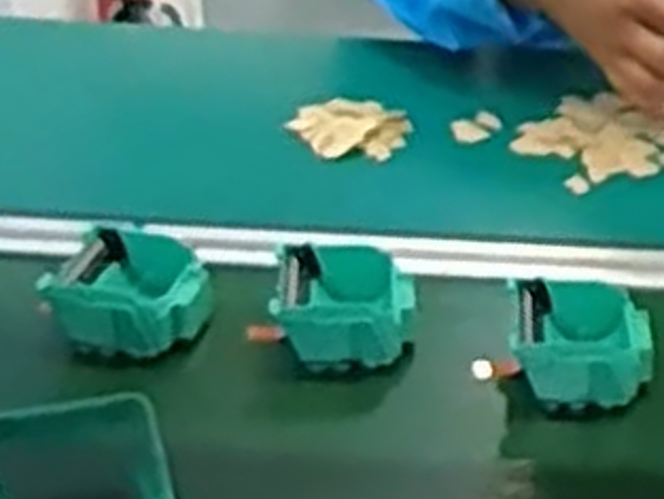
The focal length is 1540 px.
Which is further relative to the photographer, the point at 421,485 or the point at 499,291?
the point at 499,291

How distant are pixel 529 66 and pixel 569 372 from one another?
45.4cm

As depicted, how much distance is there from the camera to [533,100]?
1.169 m

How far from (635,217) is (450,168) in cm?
14.1

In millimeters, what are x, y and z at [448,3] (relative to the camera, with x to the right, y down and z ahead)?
(86, -181, 1135)

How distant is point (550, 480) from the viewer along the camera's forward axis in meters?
0.784

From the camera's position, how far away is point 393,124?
1.112m

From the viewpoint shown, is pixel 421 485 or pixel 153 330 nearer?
pixel 421 485

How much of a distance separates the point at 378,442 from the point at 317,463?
1.35 inches

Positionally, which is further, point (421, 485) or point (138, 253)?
point (138, 253)

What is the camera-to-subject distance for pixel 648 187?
1.062 m

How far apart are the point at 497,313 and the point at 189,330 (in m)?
0.178

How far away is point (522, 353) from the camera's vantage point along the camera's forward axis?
83.2 cm

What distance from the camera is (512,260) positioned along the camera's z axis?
3.150 ft

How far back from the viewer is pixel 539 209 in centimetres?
104.3

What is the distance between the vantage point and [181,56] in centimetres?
122.0

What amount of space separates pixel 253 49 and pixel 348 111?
0.155 m

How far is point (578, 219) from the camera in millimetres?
1032

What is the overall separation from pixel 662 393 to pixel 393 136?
1.080 ft

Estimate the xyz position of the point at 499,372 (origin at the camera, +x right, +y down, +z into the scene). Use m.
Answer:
(0.093, 0.069, 0.858)

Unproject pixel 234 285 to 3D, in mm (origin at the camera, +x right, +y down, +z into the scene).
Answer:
(-58, 22, 944)
